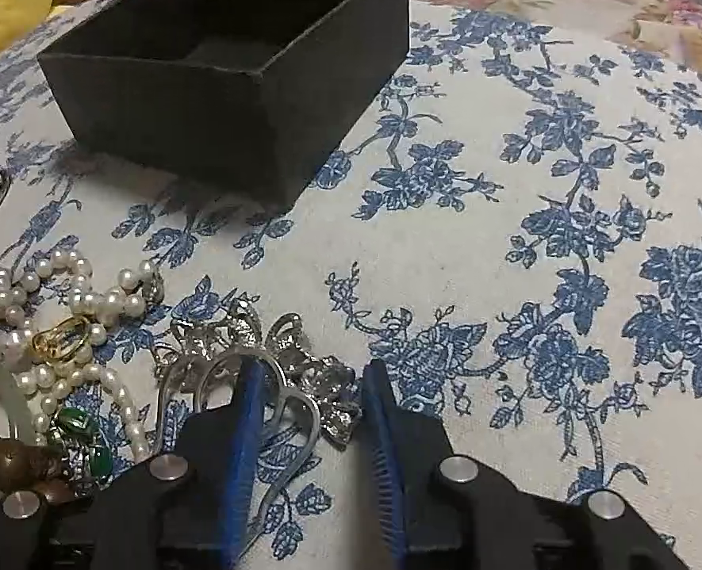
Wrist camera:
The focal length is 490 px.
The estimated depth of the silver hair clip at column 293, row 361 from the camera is 0.14 metres.
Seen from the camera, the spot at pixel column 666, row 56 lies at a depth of 0.75 metres.
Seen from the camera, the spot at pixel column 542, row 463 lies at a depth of 0.12 metres.
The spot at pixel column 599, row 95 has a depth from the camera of 0.21 metres.
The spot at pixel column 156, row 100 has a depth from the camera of 0.16 metres.
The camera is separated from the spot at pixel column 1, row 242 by 0.18 metres.
